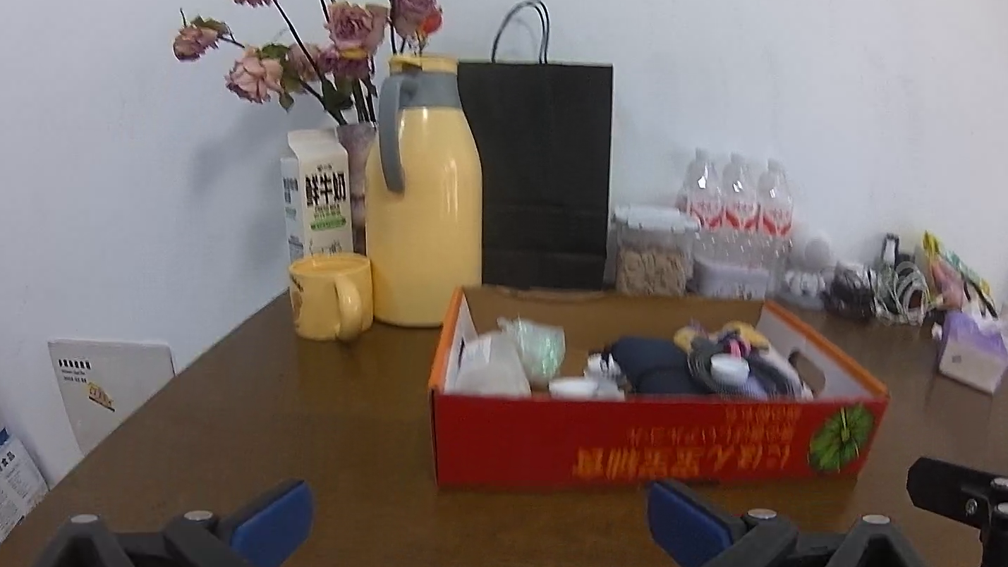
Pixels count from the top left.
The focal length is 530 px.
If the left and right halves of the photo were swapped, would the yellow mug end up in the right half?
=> yes
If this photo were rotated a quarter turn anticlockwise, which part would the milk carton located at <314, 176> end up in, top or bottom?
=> bottom
